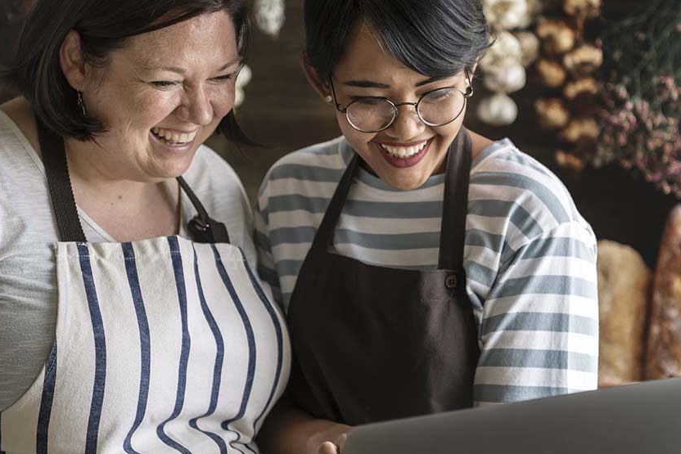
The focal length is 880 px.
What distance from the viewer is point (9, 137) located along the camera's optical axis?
1247 millimetres

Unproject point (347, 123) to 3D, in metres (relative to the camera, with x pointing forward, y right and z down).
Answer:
(1.26, 0.01, -0.15)

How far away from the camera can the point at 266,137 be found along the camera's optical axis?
2.29 meters

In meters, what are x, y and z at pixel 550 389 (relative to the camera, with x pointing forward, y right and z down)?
(1.19, 0.28, 0.22)

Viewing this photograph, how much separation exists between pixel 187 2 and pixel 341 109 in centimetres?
26

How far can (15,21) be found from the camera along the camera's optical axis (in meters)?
2.04

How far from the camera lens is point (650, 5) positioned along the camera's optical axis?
2199mm

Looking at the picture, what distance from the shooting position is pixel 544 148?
2320 mm

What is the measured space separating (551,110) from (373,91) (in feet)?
3.81

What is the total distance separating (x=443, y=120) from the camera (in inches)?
48.3

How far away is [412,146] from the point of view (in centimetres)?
126

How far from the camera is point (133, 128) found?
1.25 metres

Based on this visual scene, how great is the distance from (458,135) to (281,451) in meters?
0.58

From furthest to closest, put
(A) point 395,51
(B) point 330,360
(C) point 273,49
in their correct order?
(C) point 273,49, (B) point 330,360, (A) point 395,51

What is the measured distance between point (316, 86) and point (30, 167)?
0.43 m

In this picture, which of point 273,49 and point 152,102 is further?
point 273,49

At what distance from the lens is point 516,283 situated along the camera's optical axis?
3.97 ft

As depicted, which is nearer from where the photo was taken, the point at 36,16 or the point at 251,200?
the point at 36,16

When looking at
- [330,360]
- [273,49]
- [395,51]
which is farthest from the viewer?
[273,49]

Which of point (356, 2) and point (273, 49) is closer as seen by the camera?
point (356, 2)

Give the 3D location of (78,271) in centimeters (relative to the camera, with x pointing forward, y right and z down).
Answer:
(120, -36, 6)

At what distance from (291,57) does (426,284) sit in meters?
1.13

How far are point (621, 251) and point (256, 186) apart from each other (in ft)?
3.10
